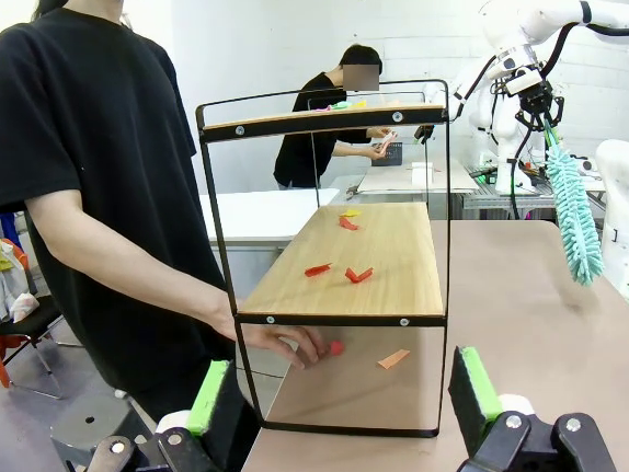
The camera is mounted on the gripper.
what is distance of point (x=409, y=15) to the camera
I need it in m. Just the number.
3.01
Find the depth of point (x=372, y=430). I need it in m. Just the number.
0.40
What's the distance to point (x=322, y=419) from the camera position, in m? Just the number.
0.44
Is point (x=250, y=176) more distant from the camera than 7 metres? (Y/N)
N
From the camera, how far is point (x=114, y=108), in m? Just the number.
0.46
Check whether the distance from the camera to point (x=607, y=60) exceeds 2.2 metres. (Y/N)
Y
